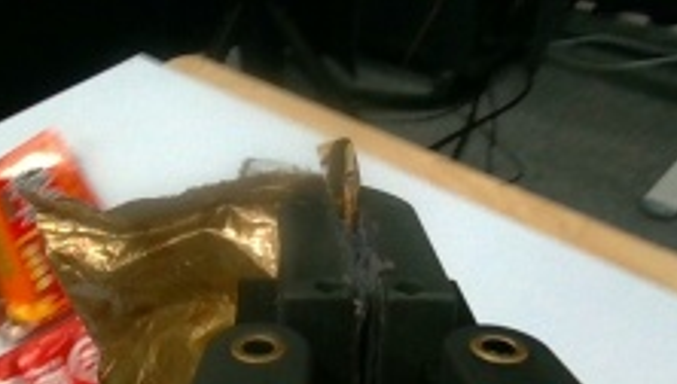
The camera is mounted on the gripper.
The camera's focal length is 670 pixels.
What depth would a depth sensor at the camera report for the spot at (574,7) (meters)? Return JSON. Answer: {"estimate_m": 2.19}
Depth of the spot at (513,123) minus depth of the spot at (123,59) (meters)? Return JSON. Answer: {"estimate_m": 0.24}
What's the camera depth reading for the spot at (184,102) (meters)? Return JSON. Answer: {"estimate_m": 0.59}
